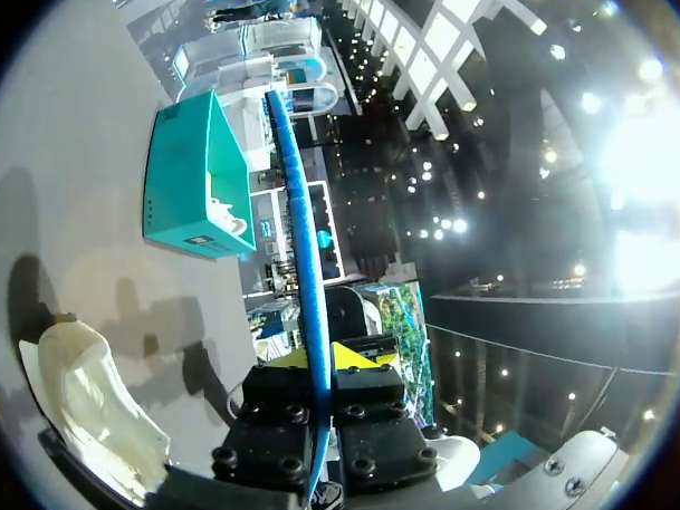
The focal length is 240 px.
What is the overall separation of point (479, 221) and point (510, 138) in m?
1.88

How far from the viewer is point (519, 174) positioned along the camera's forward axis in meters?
3.17

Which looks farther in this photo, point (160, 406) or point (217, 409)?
point (217, 409)

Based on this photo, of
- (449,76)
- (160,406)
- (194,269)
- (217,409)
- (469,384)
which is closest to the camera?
(160,406)

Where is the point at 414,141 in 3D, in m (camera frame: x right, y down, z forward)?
(2.054, -3.118, 5.717)

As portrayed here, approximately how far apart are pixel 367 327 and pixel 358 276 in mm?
6117

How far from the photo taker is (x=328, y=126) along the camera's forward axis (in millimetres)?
6532

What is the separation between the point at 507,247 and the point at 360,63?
7.39m

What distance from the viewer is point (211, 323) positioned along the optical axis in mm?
543

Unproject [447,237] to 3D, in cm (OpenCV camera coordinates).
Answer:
(256.6, -43.3, 525.0)

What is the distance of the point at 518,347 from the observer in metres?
3.29

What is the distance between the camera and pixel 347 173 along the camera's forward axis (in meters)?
6.53

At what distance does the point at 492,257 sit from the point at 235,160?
16.046 ft

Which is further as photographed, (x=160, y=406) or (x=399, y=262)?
(x=399, y=262)

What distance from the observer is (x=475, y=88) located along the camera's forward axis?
133.95 inches

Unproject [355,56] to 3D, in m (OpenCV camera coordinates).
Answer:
(0.577, -6.836, 5.978)

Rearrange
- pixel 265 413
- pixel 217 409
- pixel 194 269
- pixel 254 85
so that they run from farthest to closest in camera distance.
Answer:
pixel 254 85
pixel 194 269
pixel 217 409
pixel 265 413

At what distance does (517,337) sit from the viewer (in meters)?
3.35

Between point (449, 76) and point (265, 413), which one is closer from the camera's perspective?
point (265, 413)

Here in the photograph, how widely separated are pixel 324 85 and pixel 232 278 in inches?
234.90

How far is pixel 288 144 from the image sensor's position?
0.08 m

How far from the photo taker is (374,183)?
658.6cm

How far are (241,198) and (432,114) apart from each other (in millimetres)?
5591
